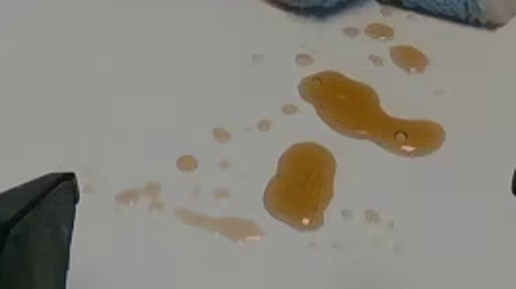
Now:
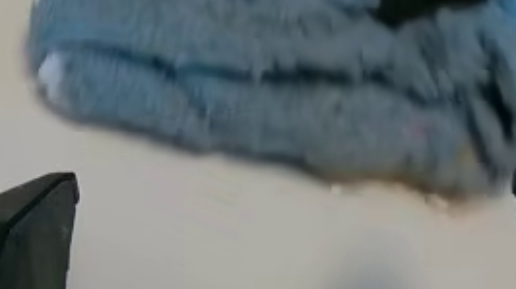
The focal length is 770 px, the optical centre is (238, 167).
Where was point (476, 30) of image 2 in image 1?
moved
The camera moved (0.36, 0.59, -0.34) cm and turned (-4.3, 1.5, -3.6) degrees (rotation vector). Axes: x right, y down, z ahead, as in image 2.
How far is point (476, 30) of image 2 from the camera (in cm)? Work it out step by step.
In image 1: it moved, so can't triangulate
Depth by eye ≈ 19.4 cm
